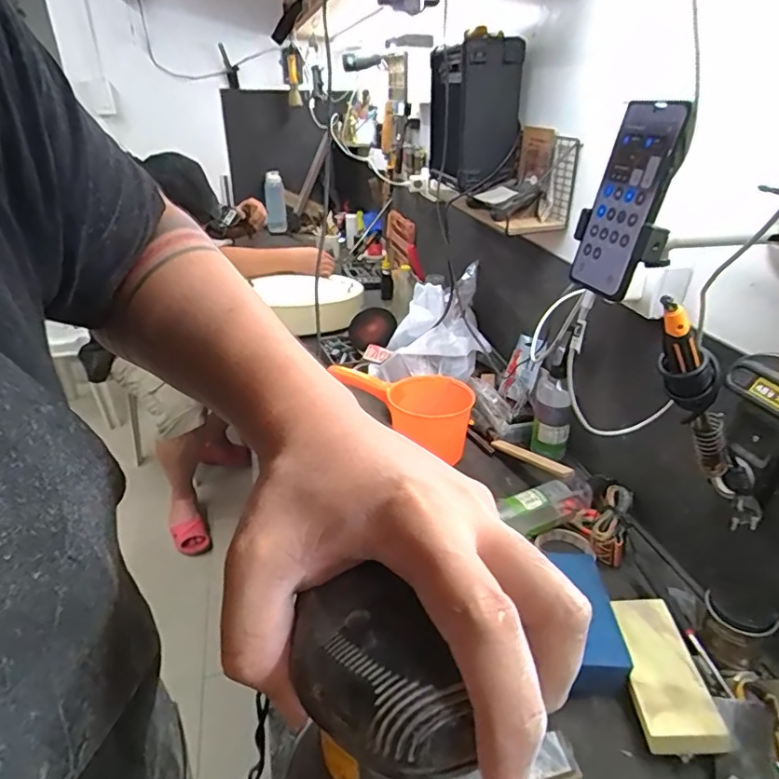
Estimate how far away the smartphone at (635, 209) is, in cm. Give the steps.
Edges: (668, 100), (587, 290)
Real span across the line of sight ≈ 18.4 cm
Span in pixels = √((668 − 587)² + (290 − 100)²) = 207 px
Focal length ≈ 530 px
Depth = focal length × real span / span in pixels = 530 × 18.4 / 207 = 47.1 cm
